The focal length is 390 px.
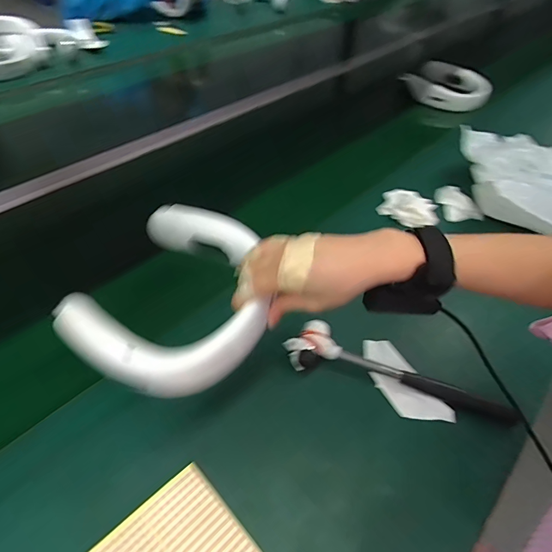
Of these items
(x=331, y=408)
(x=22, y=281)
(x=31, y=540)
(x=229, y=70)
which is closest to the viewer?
(x=31, y=540)

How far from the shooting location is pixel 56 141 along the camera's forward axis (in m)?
2.138

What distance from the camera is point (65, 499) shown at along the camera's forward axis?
1.189ft

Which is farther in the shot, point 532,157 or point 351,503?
point 532,157

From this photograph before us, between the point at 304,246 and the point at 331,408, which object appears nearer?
the point at 304,246

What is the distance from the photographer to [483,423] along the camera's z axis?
42.7 centimetres

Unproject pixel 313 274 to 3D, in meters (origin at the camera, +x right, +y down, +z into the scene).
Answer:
(0.032, -0.002, 0.331)

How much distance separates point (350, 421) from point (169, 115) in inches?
67.38

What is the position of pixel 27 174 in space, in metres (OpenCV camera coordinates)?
(-1.417, -0.580, 2.235)

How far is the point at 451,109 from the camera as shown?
95.6cm

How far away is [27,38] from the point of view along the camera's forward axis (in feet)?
3.354

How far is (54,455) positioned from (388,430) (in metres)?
0.340

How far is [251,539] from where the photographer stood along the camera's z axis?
352mm

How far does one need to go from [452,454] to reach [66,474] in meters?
0.387

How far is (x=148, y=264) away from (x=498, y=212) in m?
0.622

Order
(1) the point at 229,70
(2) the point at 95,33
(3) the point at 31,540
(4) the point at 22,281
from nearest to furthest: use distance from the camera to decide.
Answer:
(3) the point at 31,540 → (4) the point at 22,281 → (2) the point at 95,33 → (1) the point at 229,70

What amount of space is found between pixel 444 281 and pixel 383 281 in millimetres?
50

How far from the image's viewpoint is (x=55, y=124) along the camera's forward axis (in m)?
2.058

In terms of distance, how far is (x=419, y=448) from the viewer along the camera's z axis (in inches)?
16.41

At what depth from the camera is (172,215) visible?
1.480 ft

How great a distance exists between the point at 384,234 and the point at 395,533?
0.274 m

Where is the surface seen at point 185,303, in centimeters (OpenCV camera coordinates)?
(-17.5, 5.3, 76.1)

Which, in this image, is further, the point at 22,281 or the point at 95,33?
the point at 95,33
